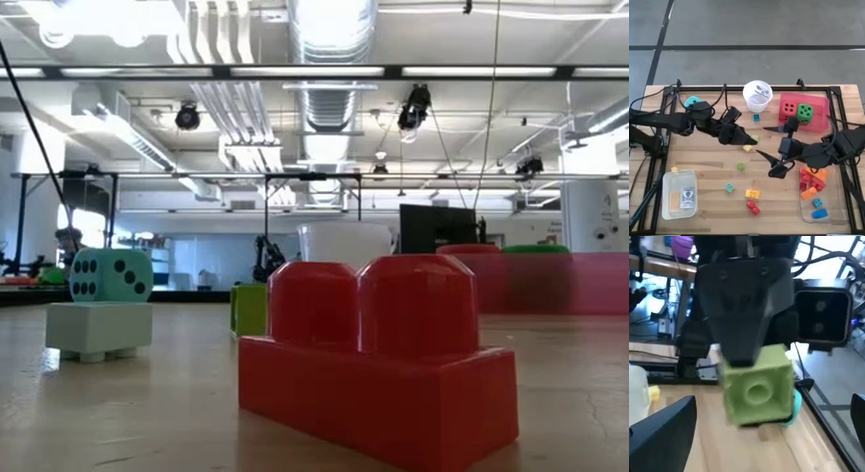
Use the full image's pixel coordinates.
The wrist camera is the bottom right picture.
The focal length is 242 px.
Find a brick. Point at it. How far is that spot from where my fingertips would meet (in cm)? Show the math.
Where the fingertips would meet: at (780, 408), depth ≈ 10.9 cm
Brick: at (758, 390), depth ≈ 11.2 cm
Forward = object depth − fingertip depth = 11.2 − 10.9 = 0.3 cm
Right of the fingertips ≈ -1.0 cm
Down from the fingertips ≈ -0.8 cm
Straight-line distance = √(forward² + right² + down²) = √(0.3² + (-1.0)² + (-0.8)²) = 1.3 cm
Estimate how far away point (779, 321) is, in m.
0.185
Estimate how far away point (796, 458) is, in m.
0.582
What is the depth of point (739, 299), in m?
0.132
